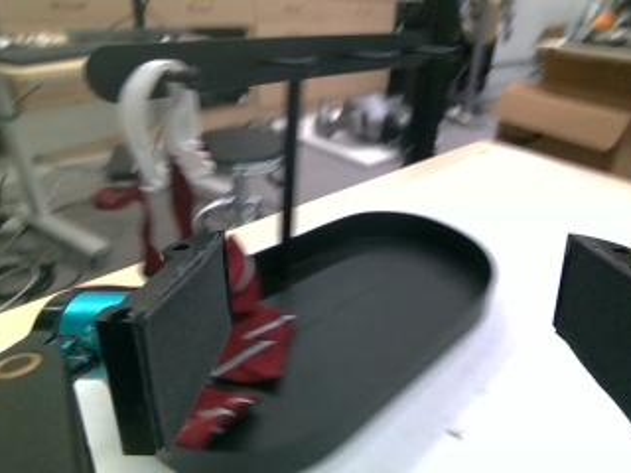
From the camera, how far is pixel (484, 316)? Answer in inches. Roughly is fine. 13in
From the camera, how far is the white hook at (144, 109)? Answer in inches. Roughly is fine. 8in
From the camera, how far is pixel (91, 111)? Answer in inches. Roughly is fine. 67in
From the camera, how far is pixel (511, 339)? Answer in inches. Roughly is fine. 12in
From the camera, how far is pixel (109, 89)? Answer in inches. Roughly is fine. 8in
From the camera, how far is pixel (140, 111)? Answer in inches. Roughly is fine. 7in
